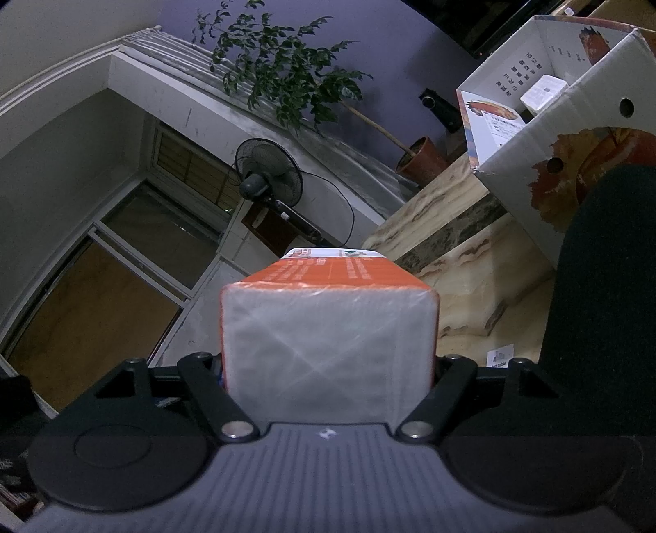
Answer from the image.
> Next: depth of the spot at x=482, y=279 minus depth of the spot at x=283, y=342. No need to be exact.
The spot at x=482, y=279 is 16 inches farther back.
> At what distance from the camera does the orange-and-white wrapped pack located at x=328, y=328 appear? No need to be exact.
Estimated at 3 inches.
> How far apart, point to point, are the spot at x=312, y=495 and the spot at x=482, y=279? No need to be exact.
It comes to 20 inches.
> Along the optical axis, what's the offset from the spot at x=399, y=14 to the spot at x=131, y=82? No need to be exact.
11 inches behind.
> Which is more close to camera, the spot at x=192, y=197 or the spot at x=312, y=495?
Closer: the spot at x=312, y=495
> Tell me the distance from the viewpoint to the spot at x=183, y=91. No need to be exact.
Depth: 59 inches.
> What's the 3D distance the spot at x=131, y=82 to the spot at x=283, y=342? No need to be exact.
My estimate is 92 inches.
